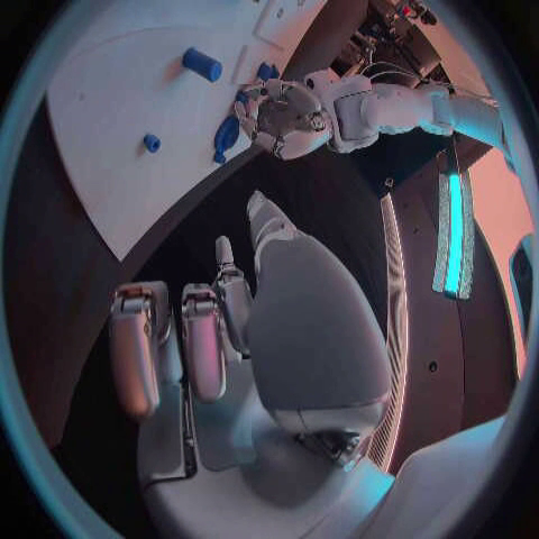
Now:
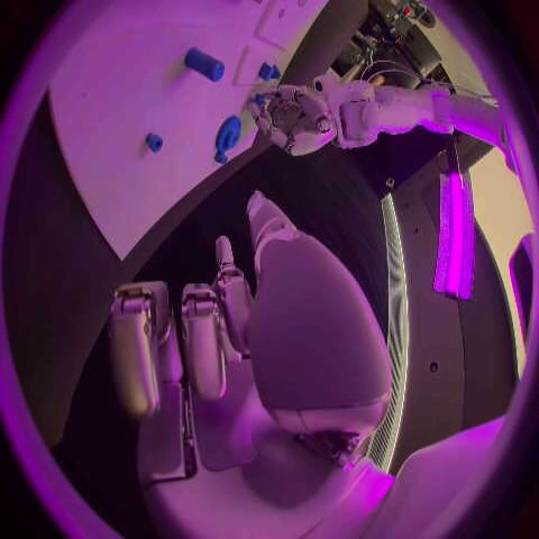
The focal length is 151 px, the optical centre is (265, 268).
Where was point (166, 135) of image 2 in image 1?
[164, 135]
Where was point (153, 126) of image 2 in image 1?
[150, 127]
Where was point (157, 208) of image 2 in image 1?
[156, 208]
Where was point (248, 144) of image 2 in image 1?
[247, 144]
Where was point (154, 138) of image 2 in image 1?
[151, 139]
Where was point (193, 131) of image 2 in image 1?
[192, 132]
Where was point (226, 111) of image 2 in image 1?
[224, 111]
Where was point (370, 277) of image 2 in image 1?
[369, 278]
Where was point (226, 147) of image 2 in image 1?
[224, 147]
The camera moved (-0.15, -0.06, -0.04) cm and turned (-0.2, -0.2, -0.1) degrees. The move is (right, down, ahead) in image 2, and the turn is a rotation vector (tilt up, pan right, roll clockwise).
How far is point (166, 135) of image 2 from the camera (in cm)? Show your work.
Same point in image 1: (164, 135)
Lens distortion: too large to triangulate
Estimated depth ≈ 12.6 cm
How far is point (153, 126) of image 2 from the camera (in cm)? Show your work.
Same point in image 1: (150, 127)
Lens distortion: too large to triangulate
Estimated depth ≈ 10.2 cm
